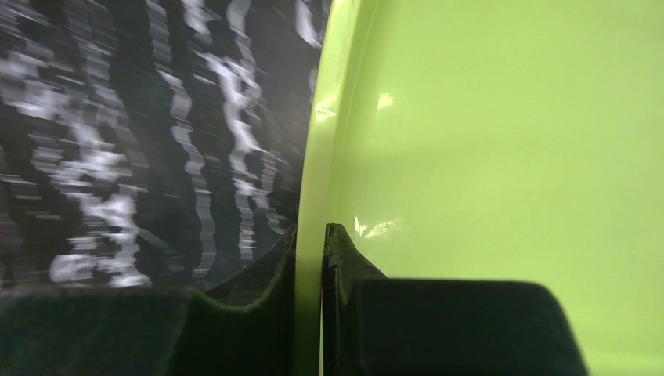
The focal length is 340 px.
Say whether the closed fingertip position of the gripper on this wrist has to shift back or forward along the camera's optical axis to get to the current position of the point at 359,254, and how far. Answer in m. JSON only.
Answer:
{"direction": "back", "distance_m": 0.046}

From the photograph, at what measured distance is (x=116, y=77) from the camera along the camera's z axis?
21.7cm

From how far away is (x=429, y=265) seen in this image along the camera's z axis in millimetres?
173

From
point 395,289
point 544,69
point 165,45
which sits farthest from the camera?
point 165,45

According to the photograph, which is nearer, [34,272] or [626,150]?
[626,150]

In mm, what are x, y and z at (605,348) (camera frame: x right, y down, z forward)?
(158, 90, 194)

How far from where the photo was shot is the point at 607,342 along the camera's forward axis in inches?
7.61

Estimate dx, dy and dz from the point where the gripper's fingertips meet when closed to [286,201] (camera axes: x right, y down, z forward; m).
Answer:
(-0.022, -0.010, 0.073)

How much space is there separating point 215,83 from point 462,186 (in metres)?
0.162

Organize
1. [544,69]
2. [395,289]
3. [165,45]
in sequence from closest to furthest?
[395,289] < [544,69] < [165,45]

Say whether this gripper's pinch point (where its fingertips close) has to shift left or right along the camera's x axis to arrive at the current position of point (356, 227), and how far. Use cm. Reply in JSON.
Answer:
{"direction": "right", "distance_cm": 2.0}

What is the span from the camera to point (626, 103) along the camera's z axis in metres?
0.173

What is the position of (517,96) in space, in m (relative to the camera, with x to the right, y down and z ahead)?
(0.092, -0.047, 0.168)

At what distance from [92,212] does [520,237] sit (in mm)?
266

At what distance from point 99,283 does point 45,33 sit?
16.7 centimetres

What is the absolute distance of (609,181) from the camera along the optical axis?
0.177m

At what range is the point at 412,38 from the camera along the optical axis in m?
0.157

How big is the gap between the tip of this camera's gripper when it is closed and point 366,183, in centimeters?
3.6

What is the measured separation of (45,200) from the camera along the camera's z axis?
0.226 metres

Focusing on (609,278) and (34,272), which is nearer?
(609,278)

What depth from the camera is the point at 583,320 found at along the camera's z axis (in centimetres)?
19.1

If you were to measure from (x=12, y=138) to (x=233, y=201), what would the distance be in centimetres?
15.3

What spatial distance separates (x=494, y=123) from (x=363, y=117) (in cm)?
6.7

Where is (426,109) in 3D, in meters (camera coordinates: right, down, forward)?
(0.045, -0.040, 0.164)

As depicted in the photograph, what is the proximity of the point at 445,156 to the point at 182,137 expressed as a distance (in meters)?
0.163

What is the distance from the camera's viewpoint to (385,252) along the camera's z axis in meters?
0.171
